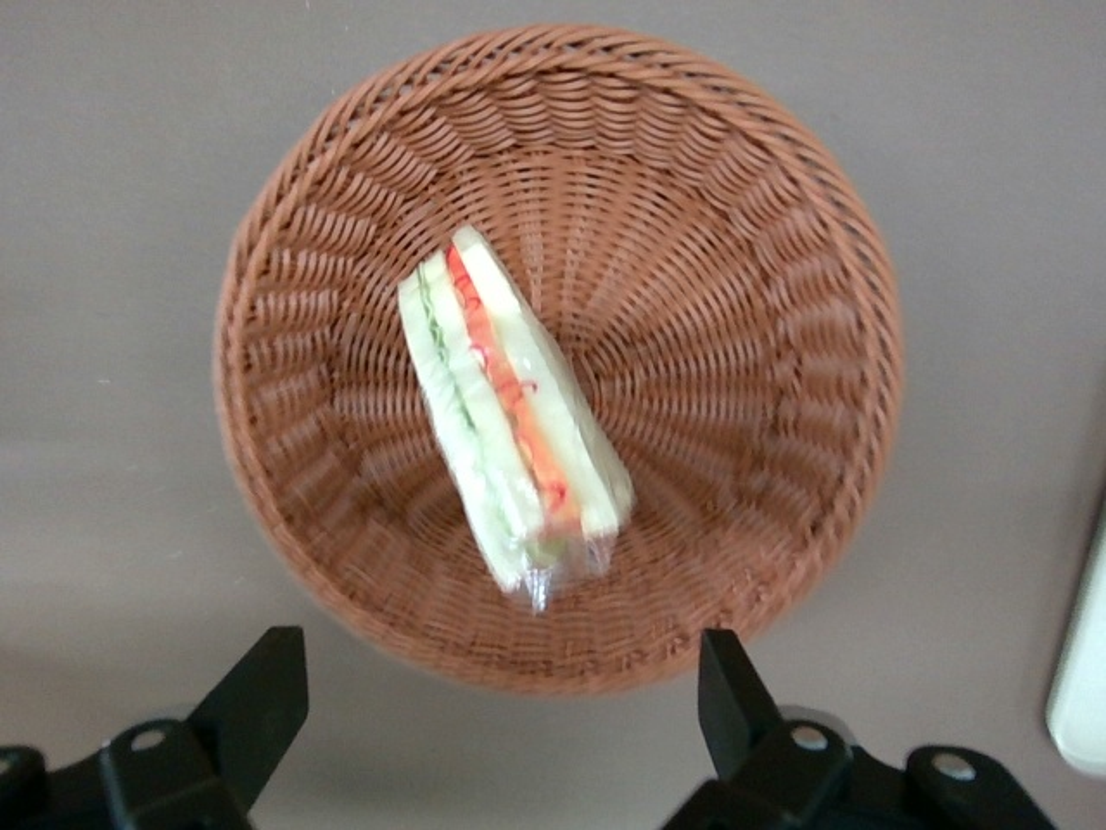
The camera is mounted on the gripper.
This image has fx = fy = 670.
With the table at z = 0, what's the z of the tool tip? 7.5 inches.
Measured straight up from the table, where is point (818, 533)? 2.2 inches.
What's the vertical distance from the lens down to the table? 13.2 inches.
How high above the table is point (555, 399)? 3.8 inches.
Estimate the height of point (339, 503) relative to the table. 1.0 inches.
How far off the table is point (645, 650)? 1.9 inches.
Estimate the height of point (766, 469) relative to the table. 0.8 inches.
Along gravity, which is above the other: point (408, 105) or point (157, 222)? Point (408, 105).
